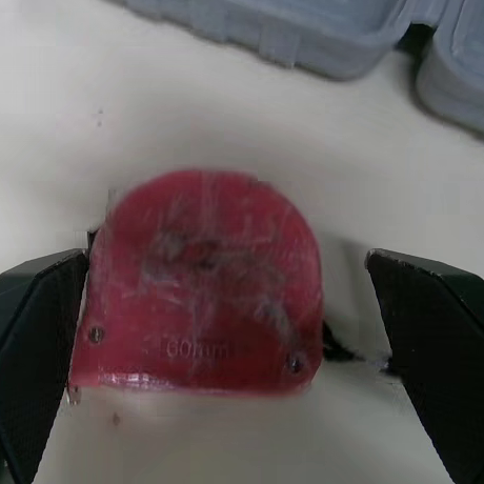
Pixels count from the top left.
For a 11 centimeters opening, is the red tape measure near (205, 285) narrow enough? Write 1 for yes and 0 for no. 1
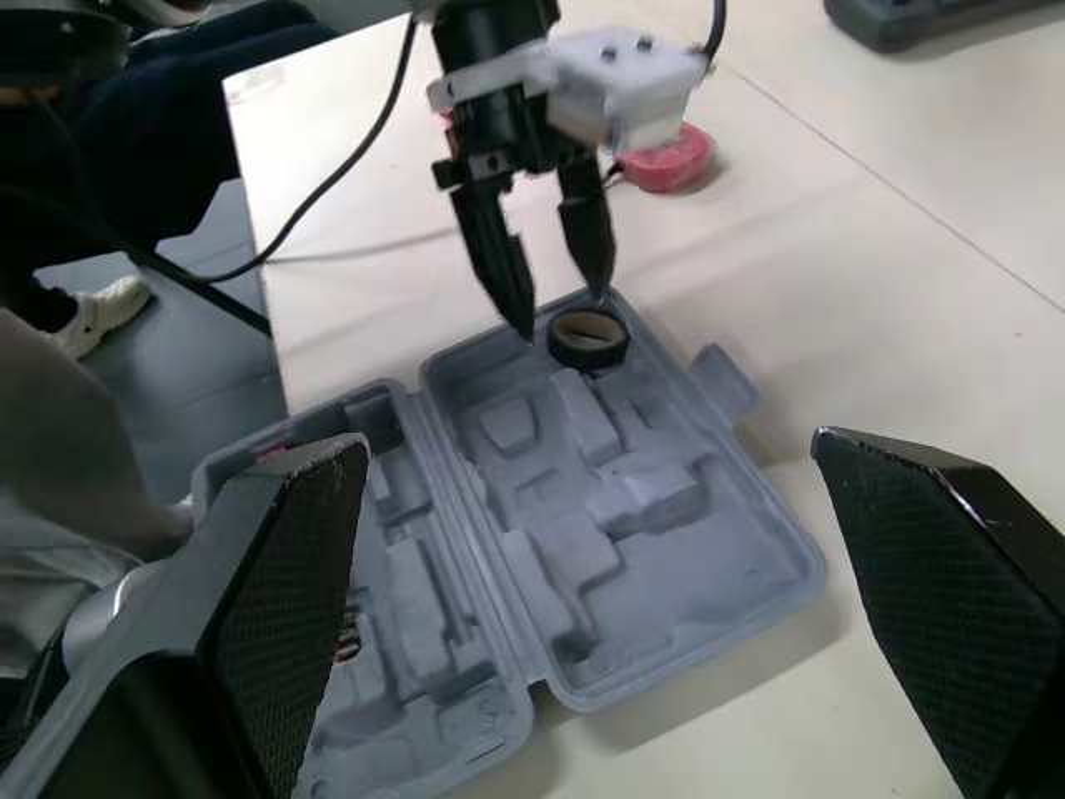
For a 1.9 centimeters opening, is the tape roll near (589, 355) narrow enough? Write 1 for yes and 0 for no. 0
